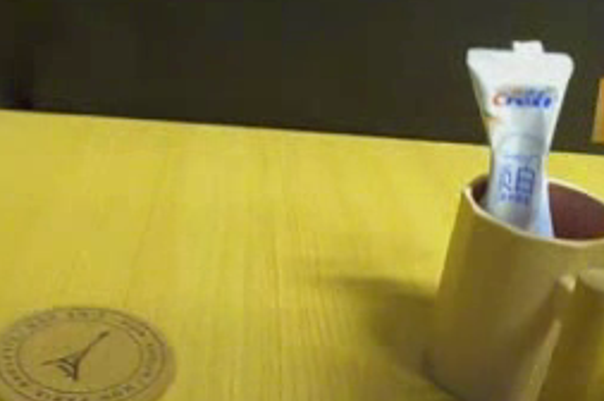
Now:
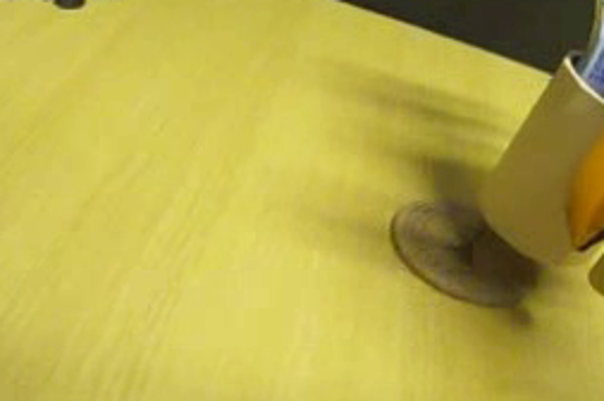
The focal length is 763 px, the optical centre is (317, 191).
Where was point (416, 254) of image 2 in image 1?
[3, 382]
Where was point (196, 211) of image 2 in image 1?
out of view
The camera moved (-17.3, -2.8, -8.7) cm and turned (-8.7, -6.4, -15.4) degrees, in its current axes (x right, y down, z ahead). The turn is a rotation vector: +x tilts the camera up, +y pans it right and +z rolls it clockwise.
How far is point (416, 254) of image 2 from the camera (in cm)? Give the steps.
Match in image 1: (3, 382)
Lens distortion: too large to triangulate
Depth ≈ 41.9 cm
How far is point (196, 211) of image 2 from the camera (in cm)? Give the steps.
Match in image 1: out of view, so can't triangulate
Depth ≈ 40.3 cm
